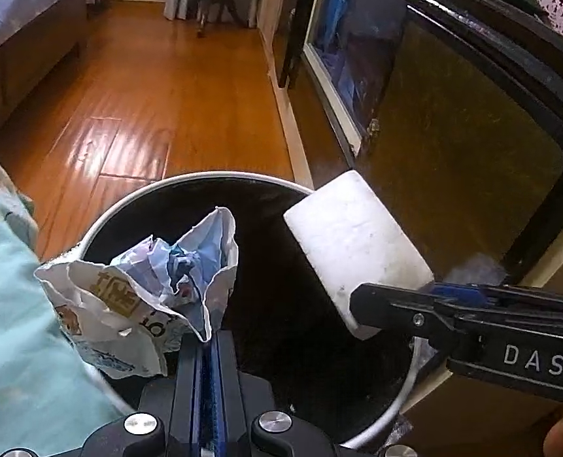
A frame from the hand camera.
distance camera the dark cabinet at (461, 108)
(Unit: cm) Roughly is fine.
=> 41 cm
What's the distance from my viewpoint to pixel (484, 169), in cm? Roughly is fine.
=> 37 cm
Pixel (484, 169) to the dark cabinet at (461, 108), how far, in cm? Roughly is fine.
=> 8 cm
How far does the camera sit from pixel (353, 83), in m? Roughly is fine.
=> 0.81 m
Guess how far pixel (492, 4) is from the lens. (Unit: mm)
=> 338 mm
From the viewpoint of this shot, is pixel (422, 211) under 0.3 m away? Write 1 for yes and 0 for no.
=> 0
